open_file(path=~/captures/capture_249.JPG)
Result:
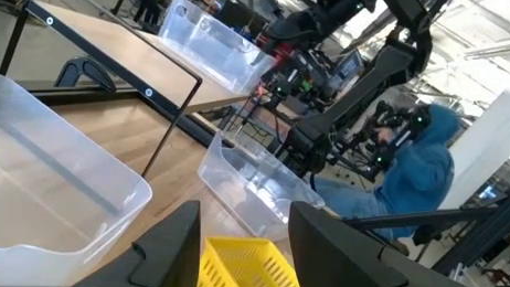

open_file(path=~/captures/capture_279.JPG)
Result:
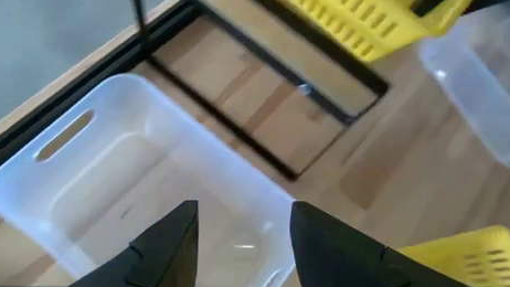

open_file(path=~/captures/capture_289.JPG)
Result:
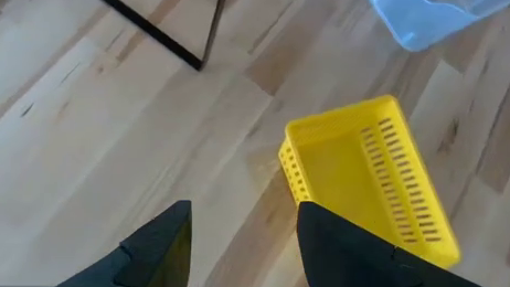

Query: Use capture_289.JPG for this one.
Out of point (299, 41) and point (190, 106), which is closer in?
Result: point (190, 106)
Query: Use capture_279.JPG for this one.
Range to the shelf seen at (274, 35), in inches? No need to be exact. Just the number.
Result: 9
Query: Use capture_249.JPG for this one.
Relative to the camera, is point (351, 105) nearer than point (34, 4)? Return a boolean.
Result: false
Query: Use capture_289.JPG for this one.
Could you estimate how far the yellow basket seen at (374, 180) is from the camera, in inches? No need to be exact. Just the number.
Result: 15
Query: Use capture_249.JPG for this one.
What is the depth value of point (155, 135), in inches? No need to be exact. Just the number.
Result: 25
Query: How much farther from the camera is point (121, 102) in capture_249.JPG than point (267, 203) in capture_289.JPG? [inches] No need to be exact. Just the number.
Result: 14
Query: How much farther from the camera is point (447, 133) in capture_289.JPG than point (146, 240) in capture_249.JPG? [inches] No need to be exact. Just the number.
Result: 14
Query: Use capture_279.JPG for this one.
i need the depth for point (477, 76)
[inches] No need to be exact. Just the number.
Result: 16
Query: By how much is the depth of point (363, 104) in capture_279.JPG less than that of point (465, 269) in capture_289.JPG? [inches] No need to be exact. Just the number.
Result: 7
